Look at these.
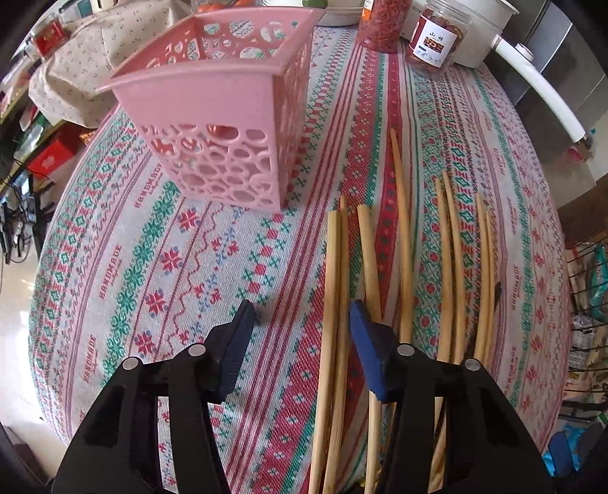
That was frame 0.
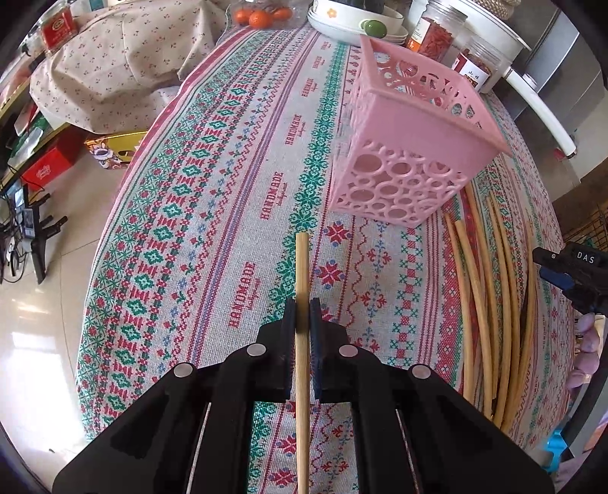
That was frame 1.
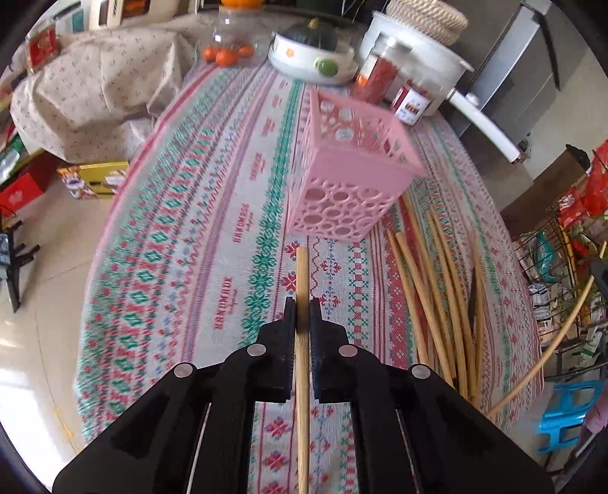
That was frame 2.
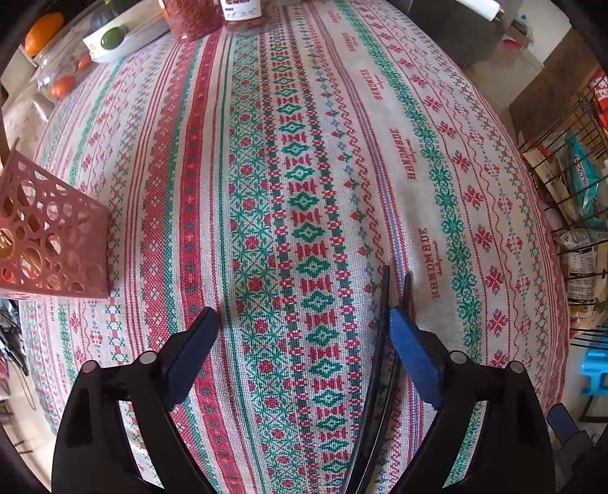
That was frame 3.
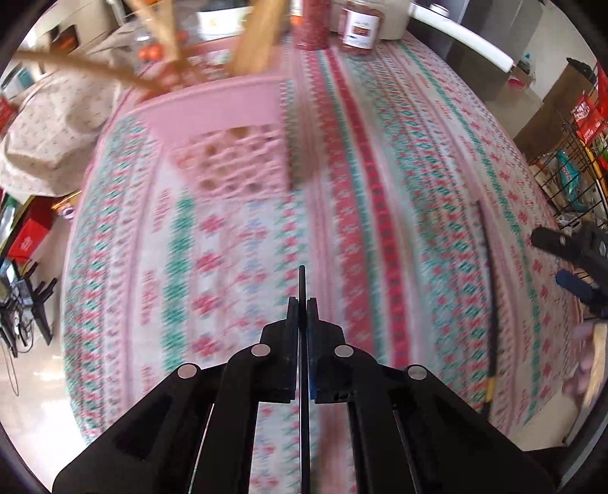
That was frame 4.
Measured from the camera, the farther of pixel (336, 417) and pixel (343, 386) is pixel (336, 417).
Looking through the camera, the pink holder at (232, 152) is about 4.7 inches away.
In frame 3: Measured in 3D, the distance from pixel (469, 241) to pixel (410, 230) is 1.7 inches.
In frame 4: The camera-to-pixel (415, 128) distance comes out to 8.2 inches.
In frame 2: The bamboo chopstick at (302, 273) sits 4.9 inches from the camera.
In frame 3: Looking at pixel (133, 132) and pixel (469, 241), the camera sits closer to pixel (469, 241).
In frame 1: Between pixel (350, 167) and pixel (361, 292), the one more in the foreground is pixel (350, 167).
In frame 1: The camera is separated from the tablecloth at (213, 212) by 5.9 inches.
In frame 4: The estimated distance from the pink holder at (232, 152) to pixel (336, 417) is 6.7 inches.
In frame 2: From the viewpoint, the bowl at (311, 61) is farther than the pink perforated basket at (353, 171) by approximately 6.1 inches.
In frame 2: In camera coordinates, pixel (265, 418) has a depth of 5.1 inches.
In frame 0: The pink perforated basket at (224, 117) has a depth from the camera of 2.8 inches.
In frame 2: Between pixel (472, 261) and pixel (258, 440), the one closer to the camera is pixel (258, 440).
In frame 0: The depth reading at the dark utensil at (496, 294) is 5.3 inches.
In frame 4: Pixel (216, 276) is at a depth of 5.9 inches.
